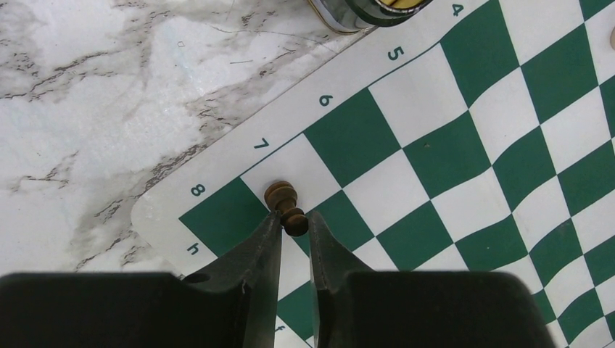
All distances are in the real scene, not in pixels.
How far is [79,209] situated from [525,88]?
229 millimetres

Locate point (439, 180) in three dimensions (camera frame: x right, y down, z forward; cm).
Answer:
(7.1, 0.2, 17.2)

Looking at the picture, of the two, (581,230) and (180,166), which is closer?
(180,166)

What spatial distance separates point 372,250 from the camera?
182mm

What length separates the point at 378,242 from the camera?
0.591 ft

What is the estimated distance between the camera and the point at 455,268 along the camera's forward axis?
0.648 feet

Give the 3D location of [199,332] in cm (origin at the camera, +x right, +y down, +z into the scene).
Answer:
(-1.6, 2.3, 4.6)

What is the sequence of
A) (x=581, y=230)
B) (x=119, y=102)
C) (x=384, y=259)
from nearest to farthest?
(x=119, y=102) → (x=384, y=259) → (x=581, y=230)

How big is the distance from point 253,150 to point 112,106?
63 millimetres

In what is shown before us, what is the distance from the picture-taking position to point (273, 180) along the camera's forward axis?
15.6cm

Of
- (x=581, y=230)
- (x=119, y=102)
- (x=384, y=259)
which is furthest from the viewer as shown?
(x=581, y=230)

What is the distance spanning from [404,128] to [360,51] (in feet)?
0.144

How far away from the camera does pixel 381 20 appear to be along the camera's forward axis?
0.316 feet

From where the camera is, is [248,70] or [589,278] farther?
[589,278]

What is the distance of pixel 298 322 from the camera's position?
191 mm

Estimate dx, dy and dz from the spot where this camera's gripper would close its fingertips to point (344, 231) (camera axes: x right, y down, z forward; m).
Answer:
(0.026, 0.011, 0.025)

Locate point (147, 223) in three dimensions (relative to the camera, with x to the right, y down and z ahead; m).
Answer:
(-0.079, 0.022, 0.152)

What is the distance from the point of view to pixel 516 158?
0.176 metres

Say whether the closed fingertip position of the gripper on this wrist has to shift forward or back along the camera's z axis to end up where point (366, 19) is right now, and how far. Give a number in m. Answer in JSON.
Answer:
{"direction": "back", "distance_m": 0.052}

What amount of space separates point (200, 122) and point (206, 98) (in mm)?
11

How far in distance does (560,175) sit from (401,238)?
104mm

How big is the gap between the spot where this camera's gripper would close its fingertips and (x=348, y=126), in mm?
51

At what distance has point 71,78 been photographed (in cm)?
12.7

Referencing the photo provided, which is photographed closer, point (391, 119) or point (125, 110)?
point (125, 110)

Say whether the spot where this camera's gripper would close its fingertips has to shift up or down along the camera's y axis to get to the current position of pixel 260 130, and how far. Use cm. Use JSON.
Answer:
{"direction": "up", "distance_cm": 4.1}

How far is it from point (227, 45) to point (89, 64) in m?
0.056

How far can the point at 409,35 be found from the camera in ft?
0.457
